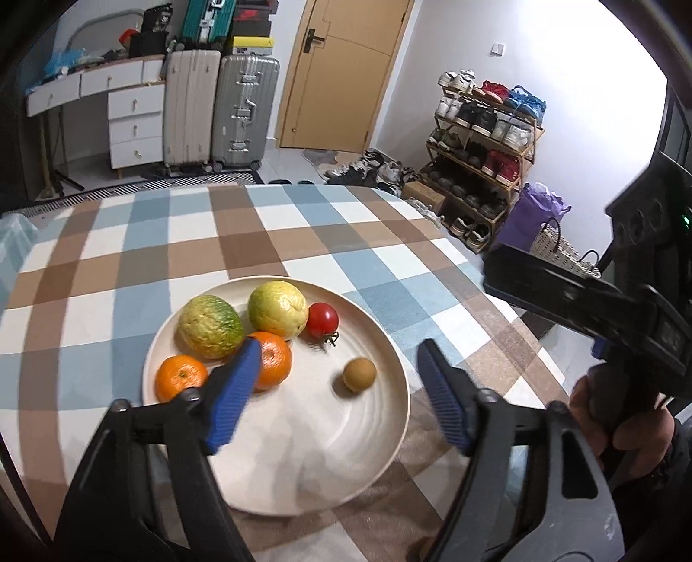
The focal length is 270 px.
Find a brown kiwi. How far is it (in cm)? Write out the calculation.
Location: (359, 374)
Edges: (343, 382), (375, 366)
Size in pixels = sqrt((375 - 343)^2 + (382 - 366)^2) = 36 px
Actual size: about 3.0 cm
Distance from the camera = focal length * actual size / size in pixels = 270 * 3.0 / 36 = 22.5 cm
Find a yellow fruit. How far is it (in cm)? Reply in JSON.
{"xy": [278, 308], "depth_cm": 21.5}
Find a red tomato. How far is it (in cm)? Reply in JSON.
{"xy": [322, 320], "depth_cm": 24.3}
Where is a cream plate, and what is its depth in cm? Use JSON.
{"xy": [381, 437], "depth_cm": 18.5}
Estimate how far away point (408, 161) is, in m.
2.448
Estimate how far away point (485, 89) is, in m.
1.281
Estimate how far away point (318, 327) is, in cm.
24.2
